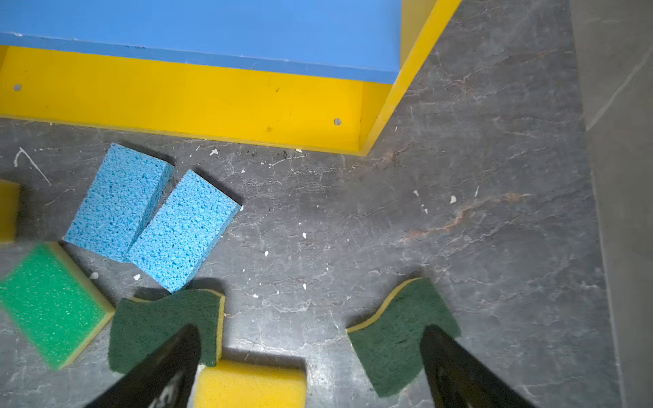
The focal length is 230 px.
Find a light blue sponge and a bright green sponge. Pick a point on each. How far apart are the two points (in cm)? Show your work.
Light blue sponge: at (123, 196), depth ~ 27.7 cm
Bright green sponge: at (60, 310), depth ~ 25.0 cm
Offset in the image plane ~ 12.8 cm
Depth offset = 27.7 - 25.0 = 2.7 cm
Distance = sqrt(offset in the image plane**2 + depth offset**2) = sqrt(12.8**2 + 2.7**2) = 13.1 cm
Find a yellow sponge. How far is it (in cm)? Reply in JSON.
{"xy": [234, 384], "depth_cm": 23.4}
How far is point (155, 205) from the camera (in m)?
0.288
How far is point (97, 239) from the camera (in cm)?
26.9
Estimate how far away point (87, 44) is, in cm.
16.6
